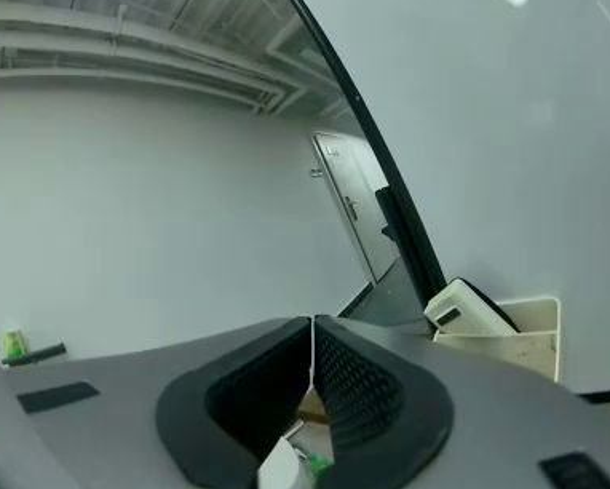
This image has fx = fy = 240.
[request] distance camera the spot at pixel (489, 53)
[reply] Approximately 14.2 cm.
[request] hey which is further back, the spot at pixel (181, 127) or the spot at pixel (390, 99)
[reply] The spot at pixel (181, 127).
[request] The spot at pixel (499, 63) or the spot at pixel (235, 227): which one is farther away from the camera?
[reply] The spot at pixel (235, 227).
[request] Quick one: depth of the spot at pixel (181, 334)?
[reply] Approximately 128.7 cm.
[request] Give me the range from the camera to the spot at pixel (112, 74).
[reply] Approximately 110.7 cm.
